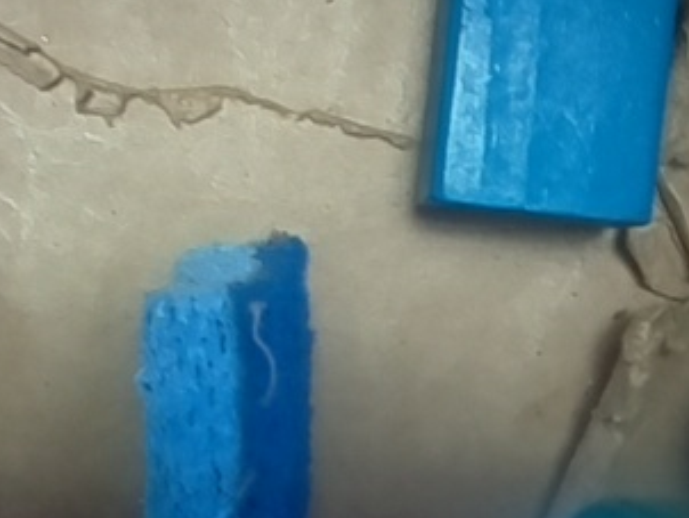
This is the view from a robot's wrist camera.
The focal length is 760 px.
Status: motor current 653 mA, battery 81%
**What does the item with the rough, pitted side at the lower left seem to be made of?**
Sponge or foam.

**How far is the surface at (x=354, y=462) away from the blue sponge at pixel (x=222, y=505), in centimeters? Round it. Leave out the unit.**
3

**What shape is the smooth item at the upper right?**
It looks like a rectangular block with straight edges.

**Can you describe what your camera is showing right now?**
I'm looking at a pale, brownish surface with cracked and peeling patches. Two blue objects stand out, one near the lower left and one at the upper right. A bit of teal also shows at the bottom right corner.

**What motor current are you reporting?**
My motor current is 653 mA.

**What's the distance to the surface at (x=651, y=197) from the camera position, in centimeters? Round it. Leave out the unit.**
10

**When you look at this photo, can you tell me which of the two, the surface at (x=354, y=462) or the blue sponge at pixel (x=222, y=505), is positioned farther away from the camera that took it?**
surface at (x=354, y=462)

